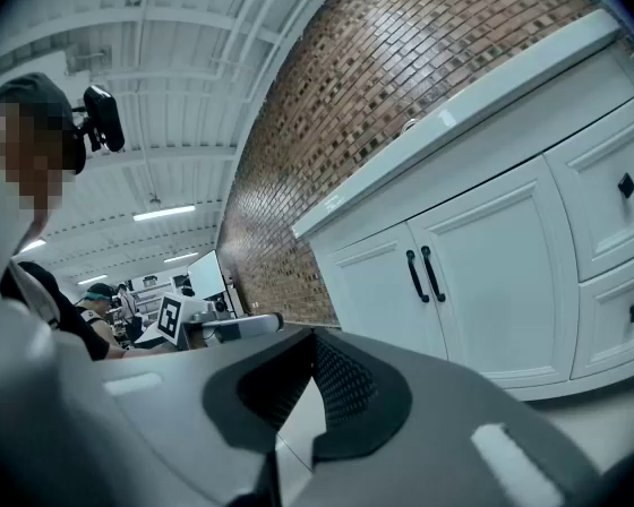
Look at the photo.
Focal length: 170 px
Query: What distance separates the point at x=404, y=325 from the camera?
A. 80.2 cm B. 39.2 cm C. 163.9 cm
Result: B.
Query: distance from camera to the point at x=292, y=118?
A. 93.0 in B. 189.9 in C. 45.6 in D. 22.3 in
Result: C.
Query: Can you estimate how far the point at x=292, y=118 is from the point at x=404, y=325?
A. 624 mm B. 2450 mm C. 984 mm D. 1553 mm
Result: D.
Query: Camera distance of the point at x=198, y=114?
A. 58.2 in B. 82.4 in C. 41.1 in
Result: A.
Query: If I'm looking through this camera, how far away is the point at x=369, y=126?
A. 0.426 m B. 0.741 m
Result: B.
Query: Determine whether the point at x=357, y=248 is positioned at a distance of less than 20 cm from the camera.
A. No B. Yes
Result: A.
